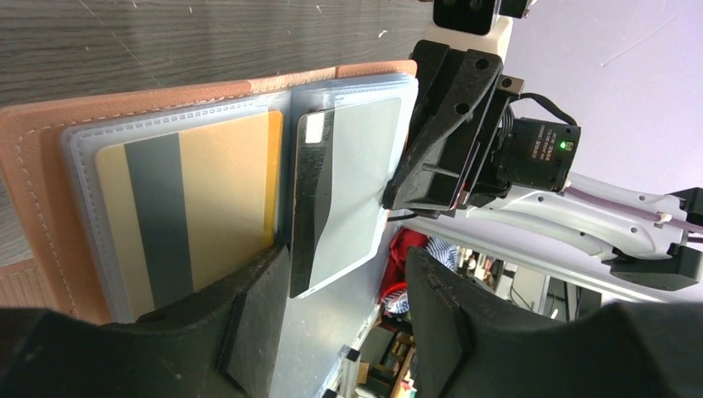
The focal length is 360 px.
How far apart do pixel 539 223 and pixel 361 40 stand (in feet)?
1.01

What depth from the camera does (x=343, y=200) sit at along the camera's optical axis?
154 millimetres

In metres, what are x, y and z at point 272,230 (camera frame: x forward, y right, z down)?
(0.135, -0.030, 0.011)

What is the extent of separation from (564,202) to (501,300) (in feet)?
1.10

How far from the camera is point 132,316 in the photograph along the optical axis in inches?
4.15

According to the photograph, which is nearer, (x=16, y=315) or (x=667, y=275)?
(x=16, y=315)

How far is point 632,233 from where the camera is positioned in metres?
0.35

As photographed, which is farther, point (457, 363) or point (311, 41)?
point (311, 41)

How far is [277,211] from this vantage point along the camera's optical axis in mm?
133

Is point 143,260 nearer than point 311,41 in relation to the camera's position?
Yes

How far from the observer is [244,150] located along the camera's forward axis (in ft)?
0.36

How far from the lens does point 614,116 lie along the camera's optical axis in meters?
0.64

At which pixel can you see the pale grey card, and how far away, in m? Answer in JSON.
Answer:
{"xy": [356, 183], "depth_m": 0.156}

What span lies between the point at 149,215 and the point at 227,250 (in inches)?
1.25

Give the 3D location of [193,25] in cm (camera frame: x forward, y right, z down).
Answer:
(20.6, -9.2, -10.2)

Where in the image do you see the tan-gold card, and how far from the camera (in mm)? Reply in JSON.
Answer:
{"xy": [207, 215], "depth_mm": 110}

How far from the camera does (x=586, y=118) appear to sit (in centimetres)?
66.2

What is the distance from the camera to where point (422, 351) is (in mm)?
97

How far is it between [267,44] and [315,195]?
180 millimetres
